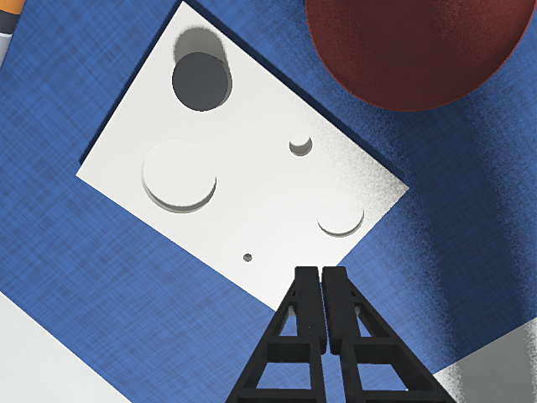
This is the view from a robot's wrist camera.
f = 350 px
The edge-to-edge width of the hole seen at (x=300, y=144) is 0.016 meters.
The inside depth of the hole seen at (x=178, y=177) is 0.006 meters.
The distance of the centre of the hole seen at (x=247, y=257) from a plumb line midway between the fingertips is 0.076 meters.
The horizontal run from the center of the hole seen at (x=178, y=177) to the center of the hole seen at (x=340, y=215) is 0.116 meters.
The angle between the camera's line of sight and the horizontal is 72°.
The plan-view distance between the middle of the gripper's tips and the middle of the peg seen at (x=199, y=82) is 0.079 meters.
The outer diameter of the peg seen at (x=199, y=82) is 0.032 meters.
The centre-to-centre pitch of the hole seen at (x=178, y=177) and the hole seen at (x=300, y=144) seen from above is 0.086 meters.
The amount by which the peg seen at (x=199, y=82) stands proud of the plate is 0.022 meters.
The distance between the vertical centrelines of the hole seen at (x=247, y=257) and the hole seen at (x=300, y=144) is 0.091 meters.
